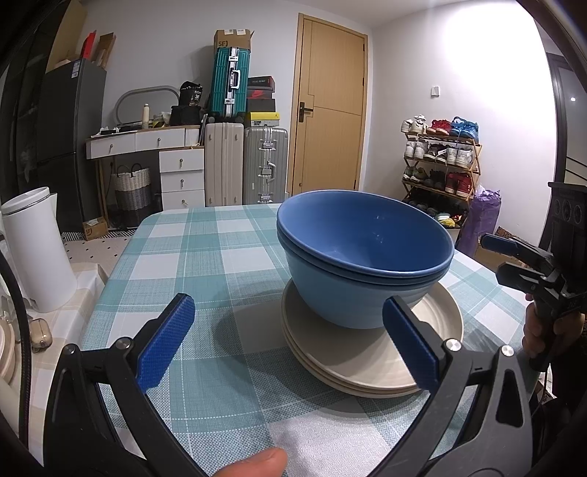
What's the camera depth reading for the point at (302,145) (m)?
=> 2.90 m
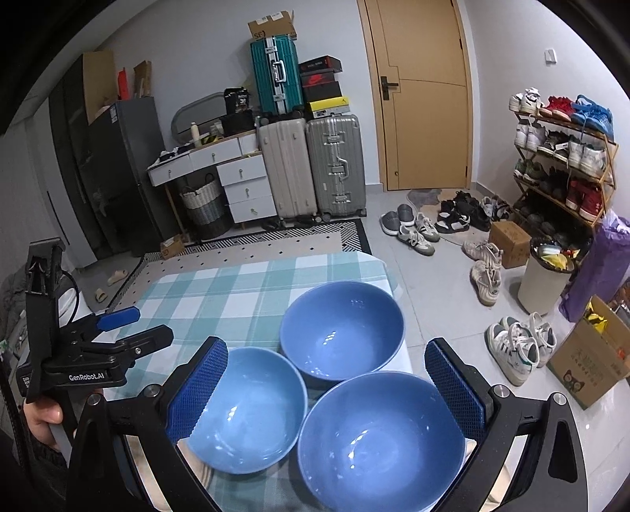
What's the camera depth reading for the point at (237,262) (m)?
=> 1.64 m
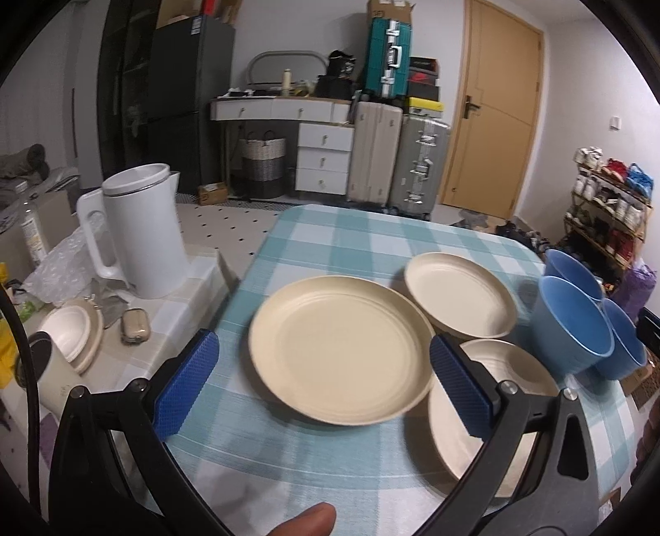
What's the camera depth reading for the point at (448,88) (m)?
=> 2.02 m
